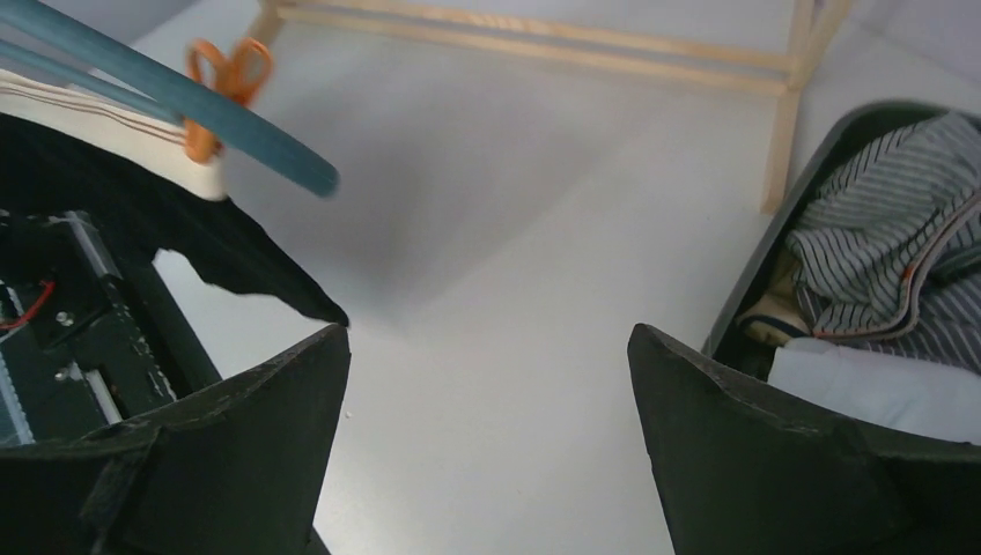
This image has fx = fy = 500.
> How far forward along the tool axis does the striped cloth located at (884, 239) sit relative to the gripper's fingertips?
roughly 14.4cm
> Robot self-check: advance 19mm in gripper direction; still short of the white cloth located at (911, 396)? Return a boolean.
true
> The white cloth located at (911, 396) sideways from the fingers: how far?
right 22.8cm
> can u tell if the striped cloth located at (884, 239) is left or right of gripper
right
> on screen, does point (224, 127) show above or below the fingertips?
above
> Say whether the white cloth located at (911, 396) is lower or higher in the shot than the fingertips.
lower
